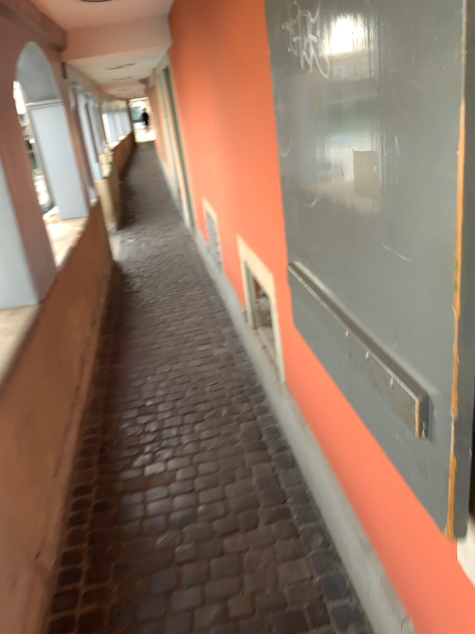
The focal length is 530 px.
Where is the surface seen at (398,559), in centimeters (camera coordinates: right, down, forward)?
(38, 58, 125)

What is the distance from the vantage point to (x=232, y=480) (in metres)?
2.24

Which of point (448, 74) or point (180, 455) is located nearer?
point (448, 74)

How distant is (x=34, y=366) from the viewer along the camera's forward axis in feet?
6.98

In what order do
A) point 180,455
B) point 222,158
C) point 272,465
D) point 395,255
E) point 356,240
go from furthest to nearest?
point 222,158
point 180,455
point 272,465
point 356,240
point 395,255

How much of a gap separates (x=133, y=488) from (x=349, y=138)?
185 cm

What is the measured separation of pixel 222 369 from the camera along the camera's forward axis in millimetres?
3197

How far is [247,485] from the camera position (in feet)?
7.22

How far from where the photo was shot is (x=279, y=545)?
1881mm

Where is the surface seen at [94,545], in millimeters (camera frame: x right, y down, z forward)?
(-540, 889, 2016)

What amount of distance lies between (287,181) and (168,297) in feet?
10.3

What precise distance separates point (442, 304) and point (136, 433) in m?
2.21

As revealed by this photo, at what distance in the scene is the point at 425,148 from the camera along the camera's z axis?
66 centimetres

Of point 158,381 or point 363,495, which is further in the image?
point 158,381

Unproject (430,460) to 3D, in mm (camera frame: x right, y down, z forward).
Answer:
(298, 231, 816)

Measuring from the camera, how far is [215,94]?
2.88 meters

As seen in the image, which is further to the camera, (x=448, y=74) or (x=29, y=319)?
(x=29, y=319)

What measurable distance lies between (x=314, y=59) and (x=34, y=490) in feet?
5.26

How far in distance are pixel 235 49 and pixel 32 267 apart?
54.2 inches

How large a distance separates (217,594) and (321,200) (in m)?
1.32

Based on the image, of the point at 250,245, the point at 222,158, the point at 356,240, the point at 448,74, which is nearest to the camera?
the point at 448,74

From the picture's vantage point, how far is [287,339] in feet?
7.23

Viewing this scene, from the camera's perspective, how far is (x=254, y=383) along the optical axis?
2961 millimetres
